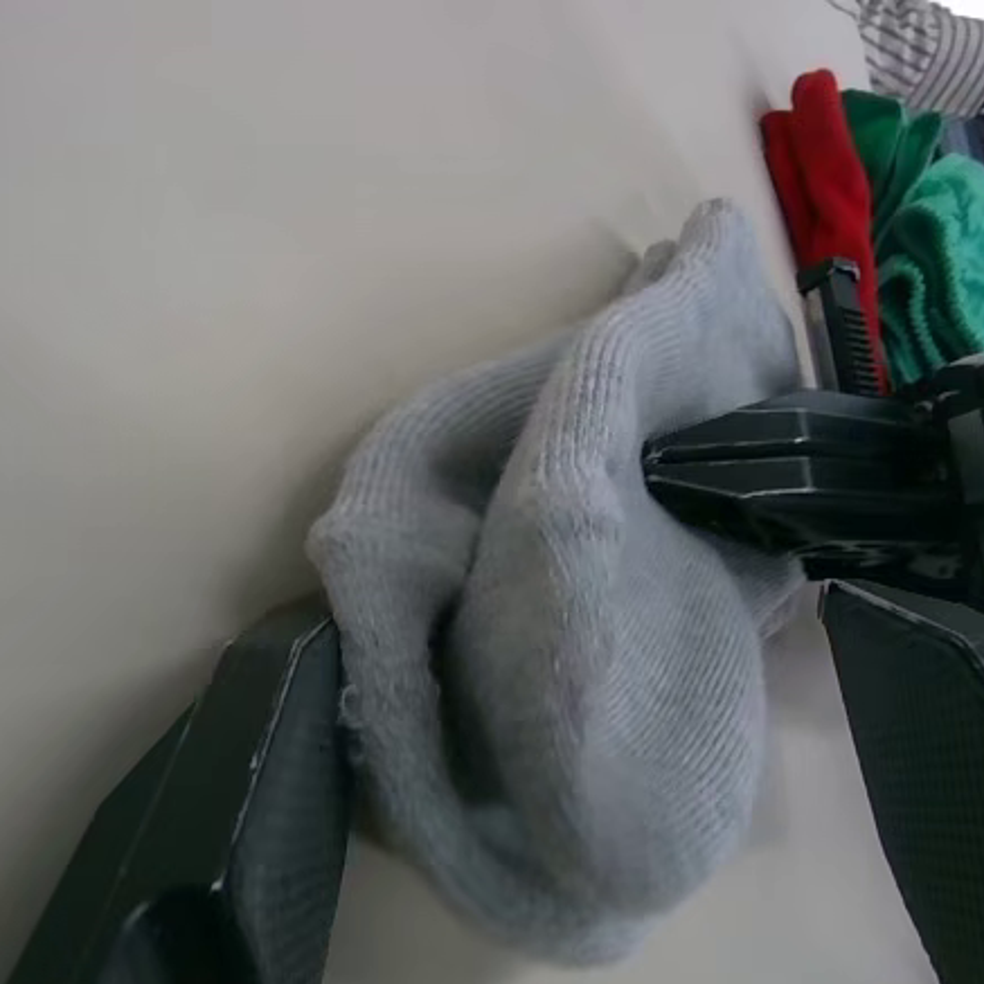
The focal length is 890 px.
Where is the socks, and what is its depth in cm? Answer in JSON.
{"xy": [568, 676], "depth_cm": 8.2}
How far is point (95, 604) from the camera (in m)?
0.078
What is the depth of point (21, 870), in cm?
7.1
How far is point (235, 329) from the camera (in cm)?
9.5
